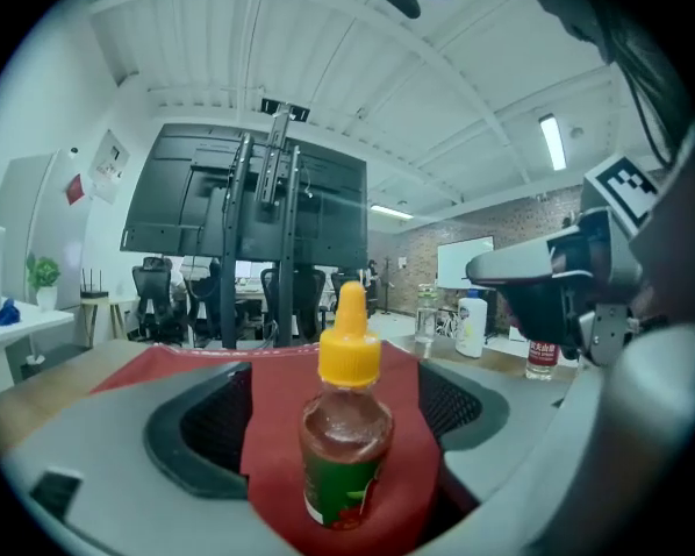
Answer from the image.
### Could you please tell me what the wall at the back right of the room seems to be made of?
Brick

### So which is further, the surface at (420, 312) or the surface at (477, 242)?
surface at (477, 242)

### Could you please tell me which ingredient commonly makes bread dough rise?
Yeast

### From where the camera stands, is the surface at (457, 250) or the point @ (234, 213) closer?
point @ (234, 213)

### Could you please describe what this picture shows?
A fisheye view of an office-like room shows a sauce bottle on a red cloth between gripper jaws, with a large dark screen on a stand, chairs and a robot arm beyond.

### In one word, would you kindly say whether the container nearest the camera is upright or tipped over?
Upright

